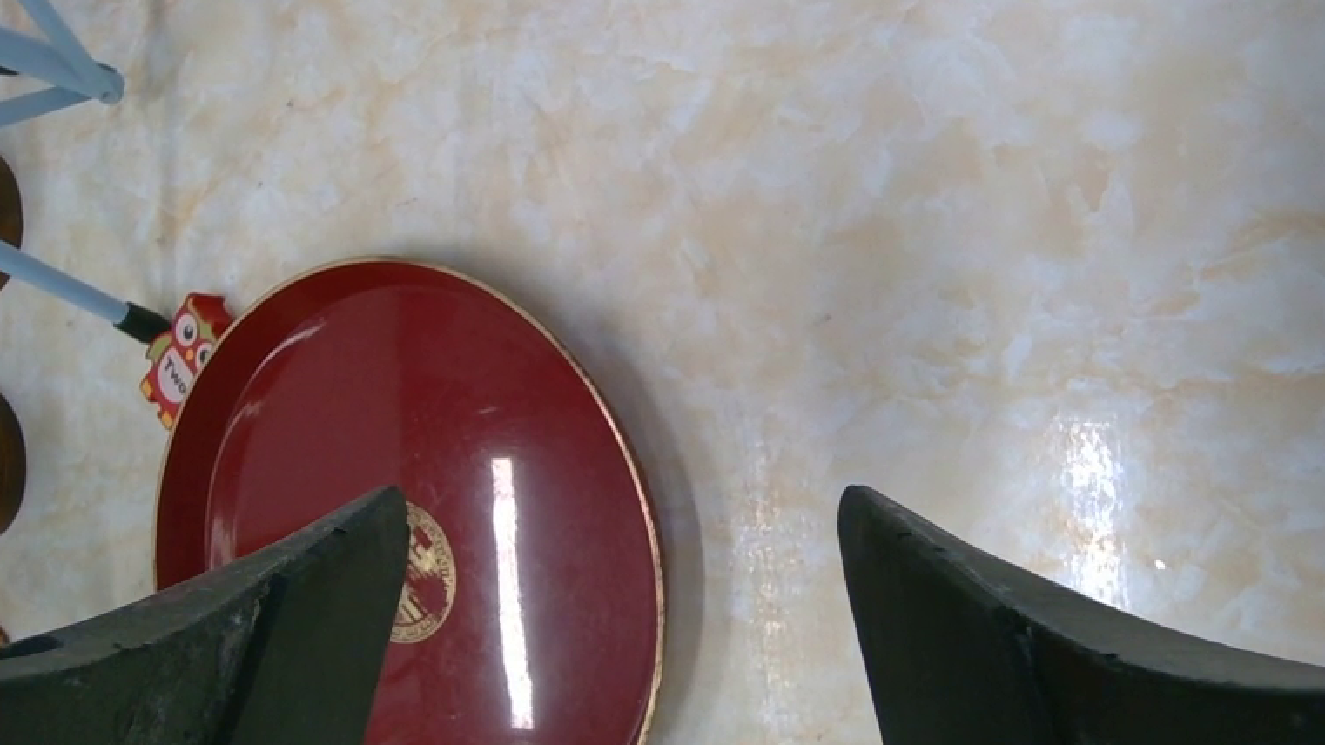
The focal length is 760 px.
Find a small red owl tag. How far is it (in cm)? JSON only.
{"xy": [178, 354], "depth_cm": 41.3}
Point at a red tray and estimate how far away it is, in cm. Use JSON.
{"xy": [383, 376], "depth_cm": 37.5}
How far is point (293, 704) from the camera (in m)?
0.097
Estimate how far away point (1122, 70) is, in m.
0.252
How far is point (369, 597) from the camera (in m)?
0.125
